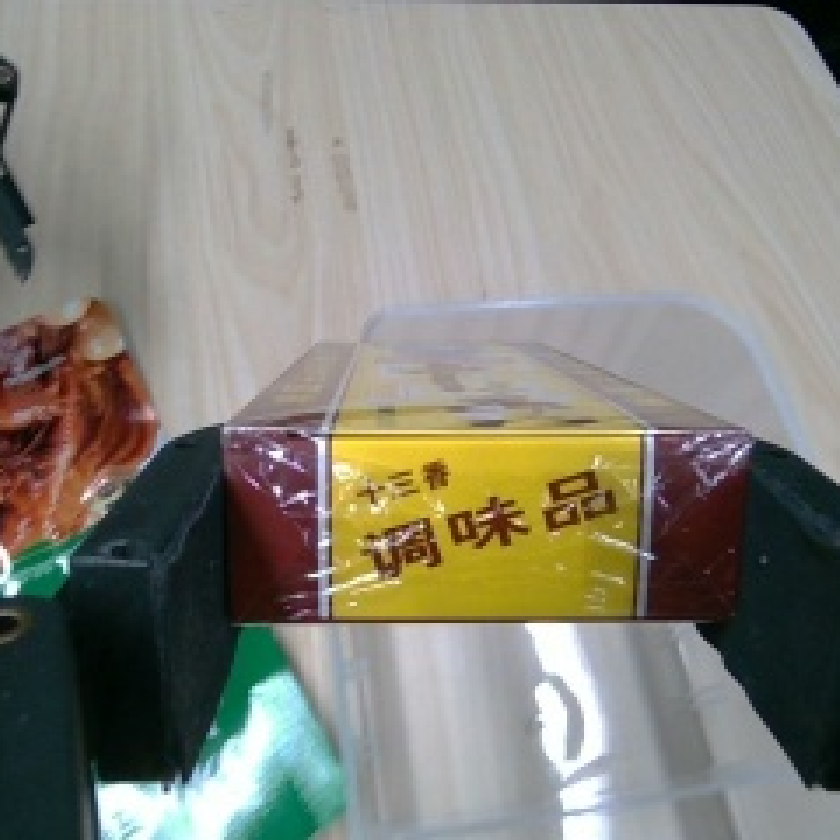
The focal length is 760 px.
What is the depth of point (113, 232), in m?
0.350
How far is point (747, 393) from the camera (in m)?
0.246
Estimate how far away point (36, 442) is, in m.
0.288
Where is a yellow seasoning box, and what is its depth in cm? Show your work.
Pixel: (470, 481)
Edge pixels: (229, 483), (743, 483)
Span in pixels = 743 - 229 = 514 px
Real span ≈ 5.8 cm
Depth = focal length * real span / span in pixels = 760 * 5.8 / 514 = 8.6 cm
